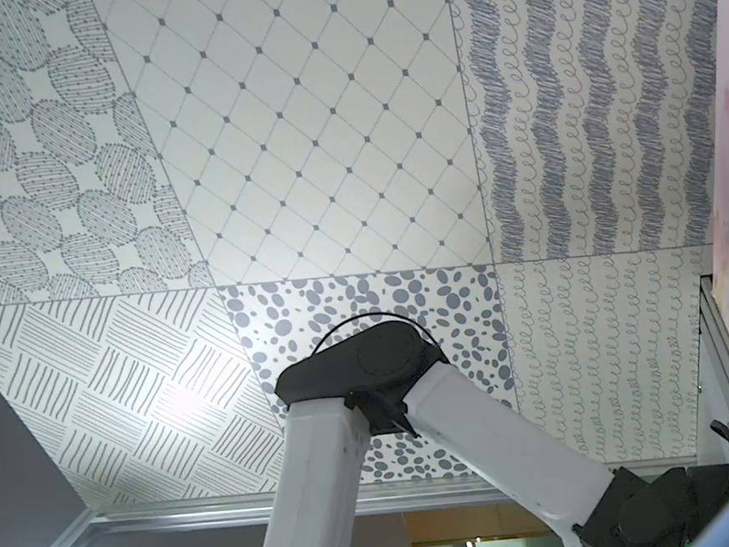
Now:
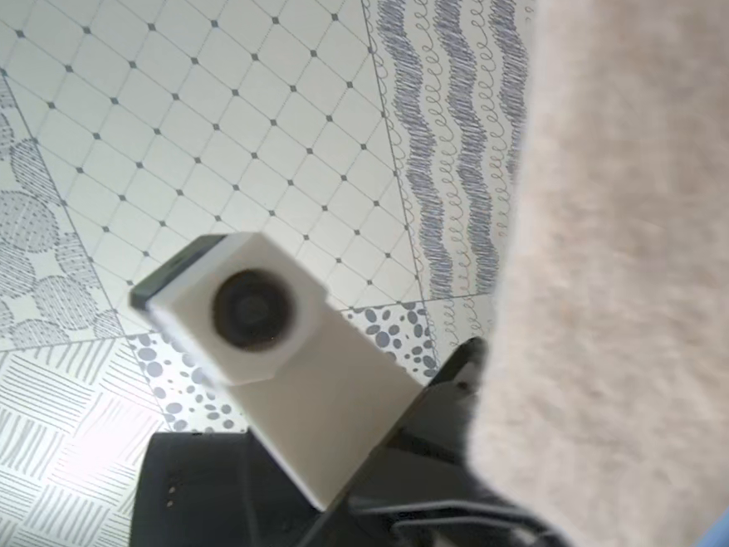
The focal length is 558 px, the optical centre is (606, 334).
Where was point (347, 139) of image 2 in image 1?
[422, 95]
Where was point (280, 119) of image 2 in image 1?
[357, 74]
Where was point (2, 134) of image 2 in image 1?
[104, 87]
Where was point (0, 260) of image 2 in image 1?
[106, 210]
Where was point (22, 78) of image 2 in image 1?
[120, 32]
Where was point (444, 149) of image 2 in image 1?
[519, 106]
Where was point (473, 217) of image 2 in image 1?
[546, 178]
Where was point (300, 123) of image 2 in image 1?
[377, 77]
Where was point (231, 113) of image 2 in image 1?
[311, 67]
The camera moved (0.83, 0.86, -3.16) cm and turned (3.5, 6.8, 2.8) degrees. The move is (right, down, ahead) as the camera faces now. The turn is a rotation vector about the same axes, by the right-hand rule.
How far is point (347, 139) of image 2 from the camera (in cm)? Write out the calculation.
In image 1: (422, 95)
Lens distortion: small, but non-square pixels can throw off triangulation
Depth ≈ 60.9 cm
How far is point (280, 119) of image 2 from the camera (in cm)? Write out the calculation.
In image 1: (357, 74)
Lens distortion: small, but non-square pixels can throw off triangulation
Depth ≈ 58.9 cm
